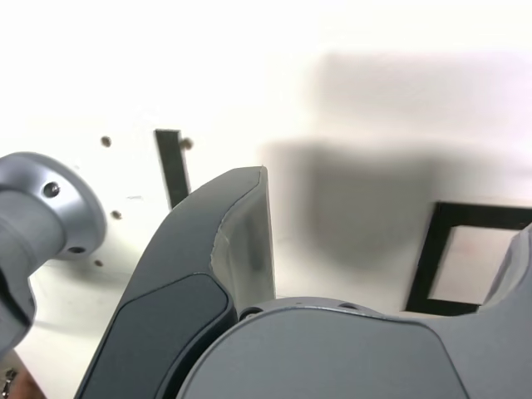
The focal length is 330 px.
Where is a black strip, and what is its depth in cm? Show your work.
Pixel: (170, 155)
Edge pixels: (163, 169), (184, 165)
Span in pixels = √((184 − 163)² + (169 − 165)²) = 21 px
Actual span ≈ 1.6 cm
Depth = focal length × actual span ÷ span in pixels = 330 × 1.6 ÷ 21 = 25.1 cm
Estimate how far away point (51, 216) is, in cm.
25.3
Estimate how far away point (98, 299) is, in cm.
34.0
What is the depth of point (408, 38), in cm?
16.8
